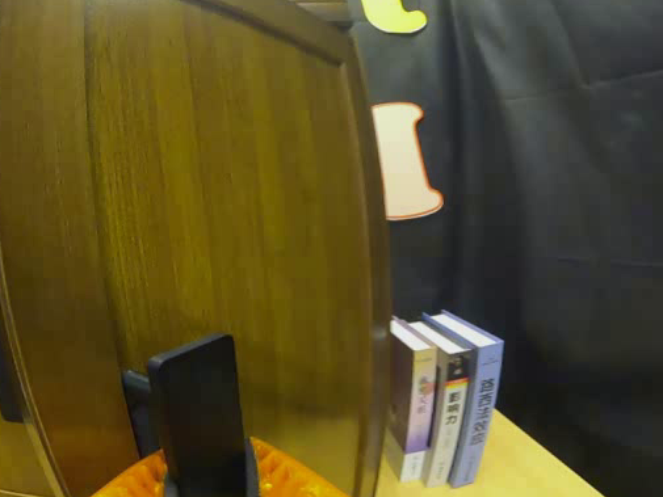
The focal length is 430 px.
Taking 200 centimetres as the threshold, is point <499, 146> beyond it from the camera? Return a boolean.
False
Camera-wise, point <466, 227> or point <397, 447>, which is closer?
Point <397, 447>.
How far apart, point to point, are point <397, 447> and point <544, 458>?
~24.3 centimetres.
camera to point <544, 458> distance pls
~51.8 centimetres.
Could you estimate how far point <447, 238> is from the camera?
~111.9 centimetres.
how far is it point <80, 341> to point <384, 46>
~118.0 centimetres.
Depth to point <384, 46>, please.
~105.8 centimetres.
Distance of point <80, 341> from the lens?
~11.8 centimetres.
